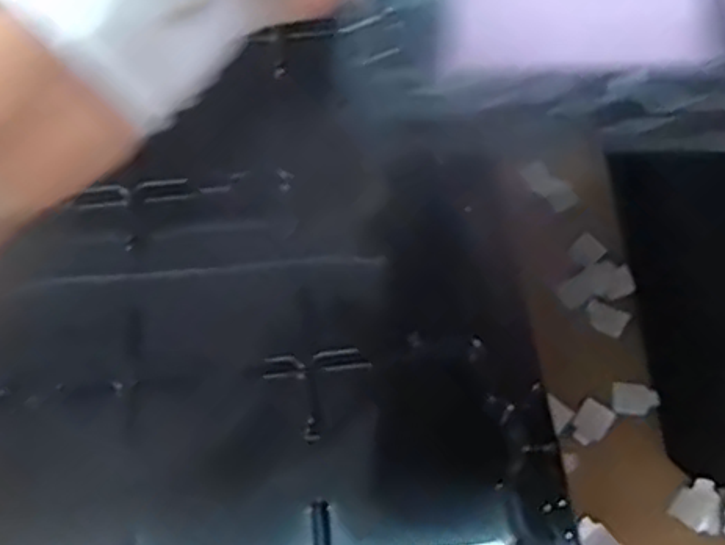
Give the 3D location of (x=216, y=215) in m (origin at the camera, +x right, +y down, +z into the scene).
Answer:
(-0.073, -0.030, 0.463)

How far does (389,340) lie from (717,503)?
205 millimetres

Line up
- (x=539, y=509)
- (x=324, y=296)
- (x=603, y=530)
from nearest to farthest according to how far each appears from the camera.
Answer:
(x=539, y=509) < (x=324, y=296) < (x=603, y=530)

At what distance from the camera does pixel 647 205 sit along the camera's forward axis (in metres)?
0.547

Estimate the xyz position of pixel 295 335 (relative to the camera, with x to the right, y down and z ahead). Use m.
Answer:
(-0.030, 0.027, 0.423)

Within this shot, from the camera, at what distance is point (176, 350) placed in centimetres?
42.2

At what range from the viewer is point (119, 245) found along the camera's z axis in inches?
17.75

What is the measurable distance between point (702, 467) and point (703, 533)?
3.3 centimetres

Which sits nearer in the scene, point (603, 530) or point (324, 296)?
point (324, 296)

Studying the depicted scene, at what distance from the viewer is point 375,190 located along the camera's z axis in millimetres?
446

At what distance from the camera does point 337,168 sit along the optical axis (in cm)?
45.6

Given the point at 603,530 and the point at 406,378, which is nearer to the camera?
the point at 406,378

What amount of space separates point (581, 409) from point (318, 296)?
0.179m

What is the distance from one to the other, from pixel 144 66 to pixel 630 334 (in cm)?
36.3

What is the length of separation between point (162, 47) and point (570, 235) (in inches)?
13.99

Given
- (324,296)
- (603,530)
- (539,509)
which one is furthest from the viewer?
(603,530)

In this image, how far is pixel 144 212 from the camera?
1.515 feet

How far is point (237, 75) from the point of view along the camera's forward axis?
0.473 metres

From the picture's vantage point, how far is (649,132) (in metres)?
0.230

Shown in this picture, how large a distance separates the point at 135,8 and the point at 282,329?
0.203m

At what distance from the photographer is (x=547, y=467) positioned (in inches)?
15.46

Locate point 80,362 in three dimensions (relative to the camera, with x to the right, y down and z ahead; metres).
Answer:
(-0.125, 0.039, 0.418)
